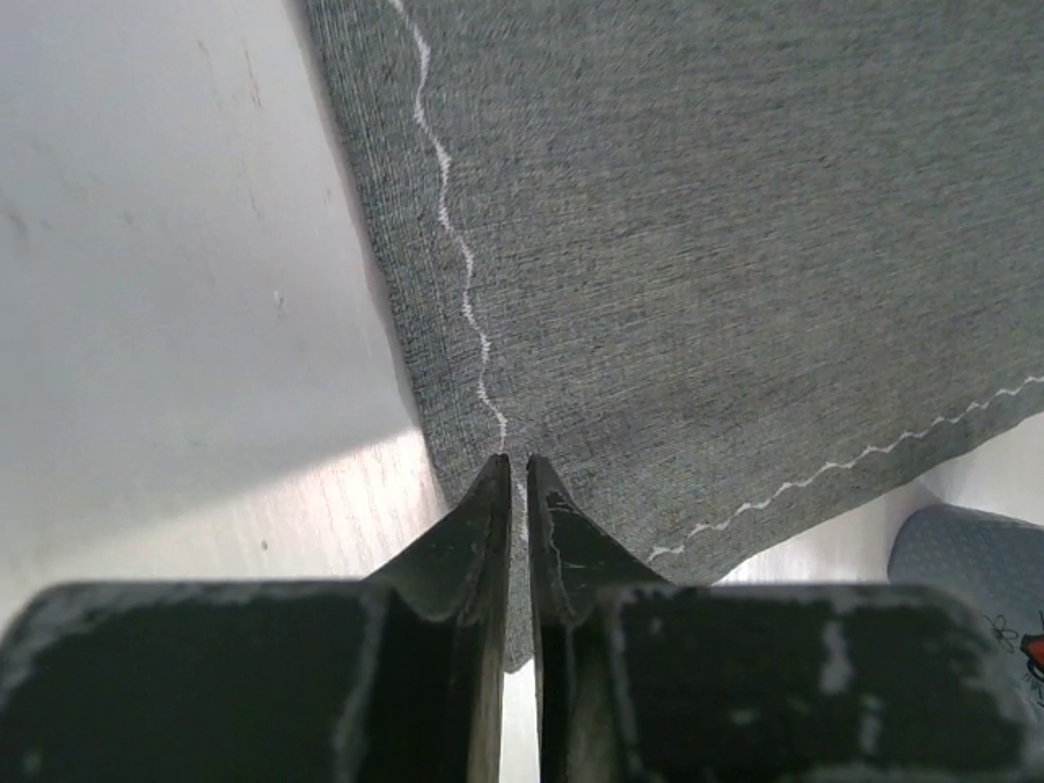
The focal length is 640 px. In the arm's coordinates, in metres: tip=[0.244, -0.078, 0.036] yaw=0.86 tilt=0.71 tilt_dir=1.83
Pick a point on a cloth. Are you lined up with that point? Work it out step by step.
Cloth: at (708, 252)
Where the gripper would land, going straight down: (478, 436)
Error right in the picture: about 0.074 m
Error up in the picture: about 0.045 m
Picture right, in the arm's axes = (cos(yaw), sin(yaw)) = (cos(0.86), sin(0.86)) = (0.652, 0.758)
Picture up, in the arm's axes = (-sin(yaw), cos(yaw)) = (-0.758, 0.652)
Move = error right * picture right + error up * picture up = 0.074 * (0.652, 0.758) + 0.045 * (-0.758, 0.652) = (0.014, 0.085) m
New position = tip + move = (0.244, -0.078) + (0.014, 0.085) = (0.258, 0.007) m
Length of the move = sqrt(0.014^2 + 0.085^2) = 0.086 m
Lined up (within 0.02 m)? 0.086 >= 0.02, so no
